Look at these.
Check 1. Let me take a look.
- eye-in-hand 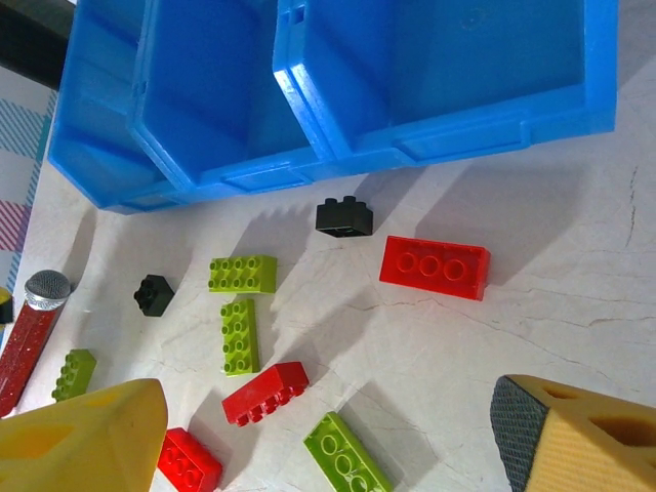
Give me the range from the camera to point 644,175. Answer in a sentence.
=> In camera coordinates, point 644,175 has a depth of 218 millimeters.
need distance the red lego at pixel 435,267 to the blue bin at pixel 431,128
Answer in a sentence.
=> The red lego at pixel 435,267 and the blue bin at pixel 431,128 sit about 85 millimeters from each other.
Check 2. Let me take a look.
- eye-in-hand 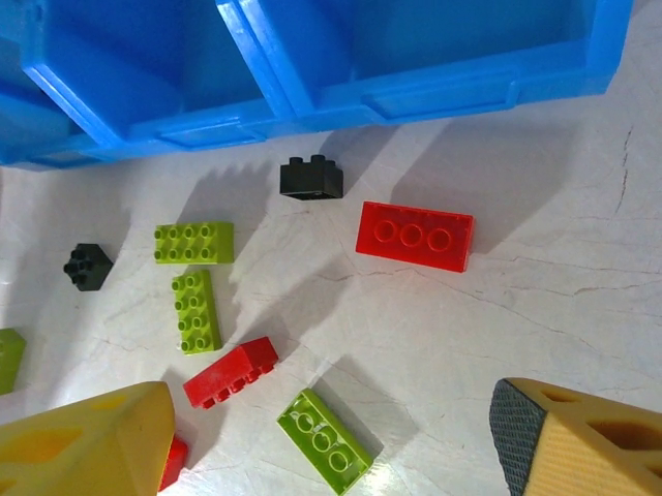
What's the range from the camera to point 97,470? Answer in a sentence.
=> In this image, the depth of point 97,470 is roughly 64 millimeters.
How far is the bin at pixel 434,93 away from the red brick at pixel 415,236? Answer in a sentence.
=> The distance from the bin at pixel 434,93 to the red brick at pixel 415,236 is 77 millimeters.
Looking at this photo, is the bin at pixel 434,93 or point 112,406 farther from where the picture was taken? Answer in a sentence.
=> Depth comparison of the bin at pixel 434,93 and point 112,406: the farther is the bin at pixel 434,93.
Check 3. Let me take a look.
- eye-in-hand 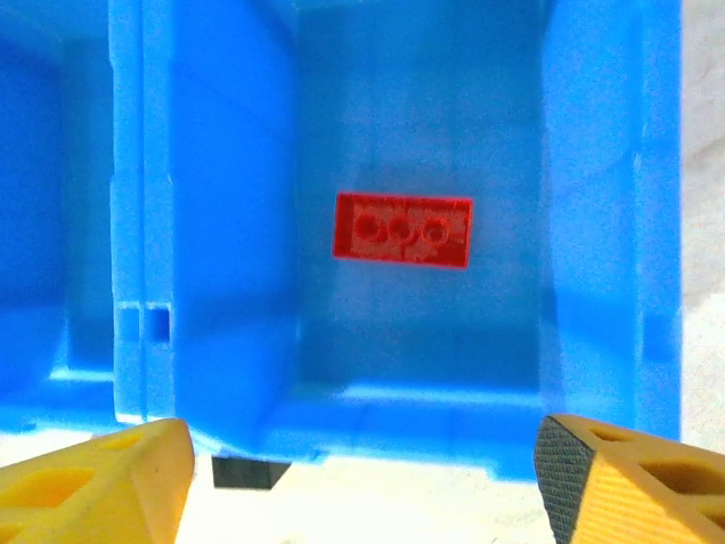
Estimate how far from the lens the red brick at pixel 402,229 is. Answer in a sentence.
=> The photo places the red brick at pixel 402,229 at a depth of 215 millimeters.
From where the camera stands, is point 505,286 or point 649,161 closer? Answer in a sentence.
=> Of point 505,286 and point 649,161, nearest the camera position is point 649,161.
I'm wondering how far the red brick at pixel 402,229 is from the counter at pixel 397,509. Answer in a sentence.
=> The direct distance between the counter at pixel 397,509 and the red brick at pixel 402,229 works out to 150 millimeters.
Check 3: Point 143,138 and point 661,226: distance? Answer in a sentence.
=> The 3D distance between point 143,138 and point 661,226 comes to 152 millimeters.
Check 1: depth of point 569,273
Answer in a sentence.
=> The photo places point 569,273 at a depth of 230 millimeters.
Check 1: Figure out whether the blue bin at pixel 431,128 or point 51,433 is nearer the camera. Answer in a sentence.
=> Point 51,433 and the blue bin at pixel 431,128 differ in depth, and the closer of them is point 51,433.
